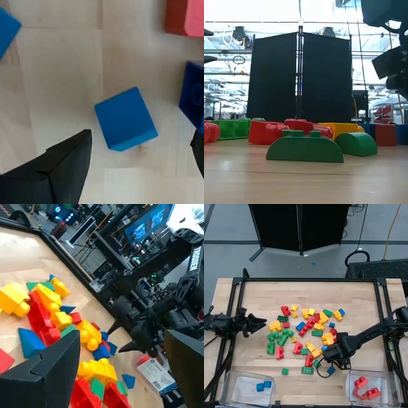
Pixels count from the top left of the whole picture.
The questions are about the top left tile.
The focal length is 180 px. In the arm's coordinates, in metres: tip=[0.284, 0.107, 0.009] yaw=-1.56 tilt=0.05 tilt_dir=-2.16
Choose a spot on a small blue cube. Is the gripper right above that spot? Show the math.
Small blue cube: pixel (125, 118)
Where the gripper would land: (143, 134)
Gap right in the picture ≈ -0.010 m
Gap up in the picture ≈ 0.007 m
Picture right, in the arm's axes = (cos(yaw), sin(yaw)) = (cos(-1.56), sin(-1.56)) = (0.011, -1.000)
Picture up, in the arm's axes = (-sin(yaw), cos(yaw)) = (1.000, 0.011)
Move = gap right · picture right + gap up · picture up = -0.010 · (0.011, -1.000) + 0.007 · (1.000, 0.011) = (0.007, 0.010) m
Target = tip + move = (0.284, 0.107) + (0.007, 0.010) = (0.291, 0.117) m
Distance to move = √(0.007² + 0.010²) = 0.012 m
Lined up (within 0.02 m)? 0.012 < 0.02, so yes
